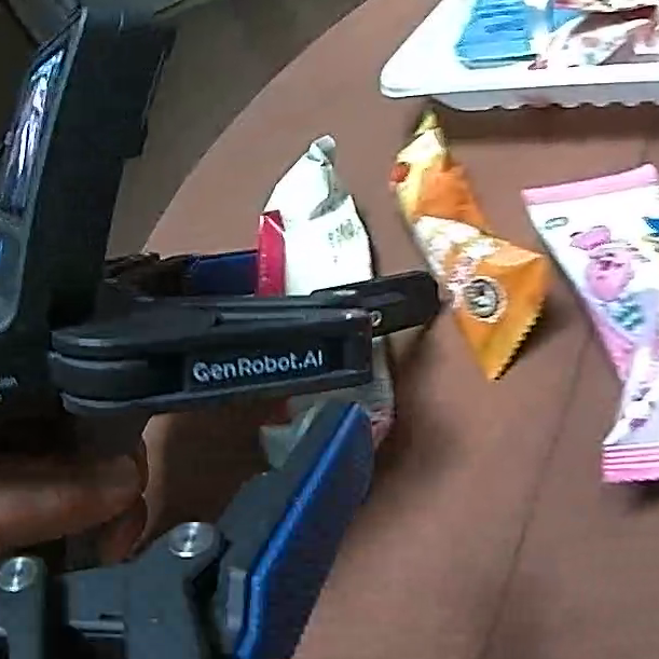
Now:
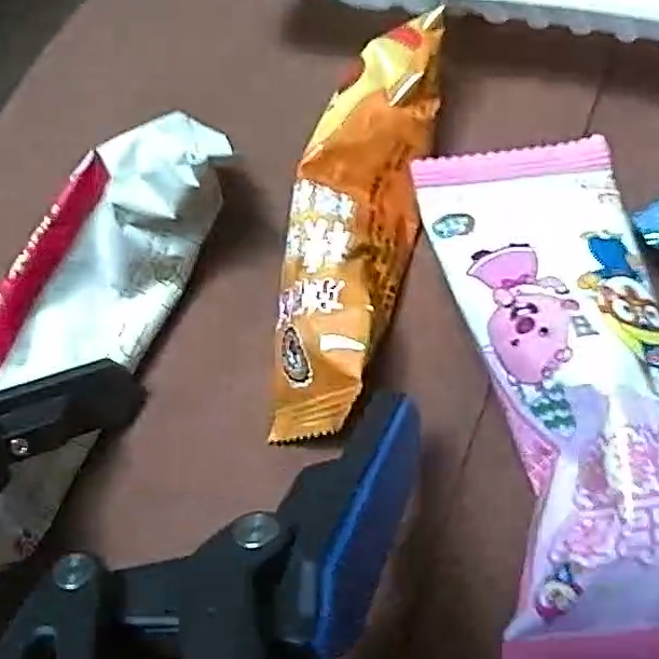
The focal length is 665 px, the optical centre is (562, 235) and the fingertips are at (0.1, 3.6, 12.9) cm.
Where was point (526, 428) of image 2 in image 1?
[612, 330]
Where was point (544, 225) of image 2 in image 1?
[614, 215]
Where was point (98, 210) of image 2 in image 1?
[292, 249]
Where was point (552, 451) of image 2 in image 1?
[630, 333]
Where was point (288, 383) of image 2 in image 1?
[482, 323]
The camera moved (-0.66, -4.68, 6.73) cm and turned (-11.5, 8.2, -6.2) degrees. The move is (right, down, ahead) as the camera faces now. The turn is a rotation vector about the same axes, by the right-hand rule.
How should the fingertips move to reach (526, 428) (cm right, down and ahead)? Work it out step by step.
In image 1: (612, 330)
Lens distortion: small
Corrected for the turn = (612, 330) rotated by (11.5, -8.2, 6.2) degrees = (513, 196)
Parallax in y = 196 - 428 = -232 px
Pixels from centre = 196 - 235 = -39 px
Depth = (focal length * move down - pixels from centre * move ahead) / parallax = (665 * (-4.68) - (-39) * 6.73) / (-232) = (-3112.2 - (-262.47)) / (-232) = -2849.73 / (-232) = 12.3 cm
Right of the camera = (x - centre x) * depth / focal length = (526 - 562) * 12.3 / 665 = -0.7 cm
Down from the camera = (y - centre y) * depth / focal length = (428 - 235) * 12.3 / 665 = 3.6 cm
Offset = (right, down, depth) - fingertips = (-0.7, 3.6, 12.3) - (0.1, 3.6, 12.9) = (-0.8, 0.0, -0.6) cm
Between the fingers? yes
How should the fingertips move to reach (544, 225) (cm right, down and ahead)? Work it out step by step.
In image 1: (614, 215)
Lens distortion: small
Corrected for the turn = (614, 215) rotated by (11.5, -8.2, 6.2) degrees = (528, 80)
Parallax in y = 80 - 225 = -145 px
Pixels from centre = 80 - 235 = -155 px
Depth = (focal length * move down - pixels from centre * move ahead) / parallax = (665 * (-4.68) - (-155) * 6.73) / (-145) = (-3112.2 - (-1043.15)) / (-145) = -2069.05 / (-145) = 14.3 cm
Right of the camera = (x - centre x) * depth / focal length = (544 - 562) * 14.3 / 665 = -0.4 cm
Down from the camera = (y - centre y) * depth / focal length = (225 - 235) * 14.3 / 665 = -0.2 cm
Offset = (right, down, depth) - fingertips = (-0.4, -0.2, 14.3) - (0.1, 3.6, 12.9) = (-0.5, -3.8, 1.4) cm
Between the fingers? no
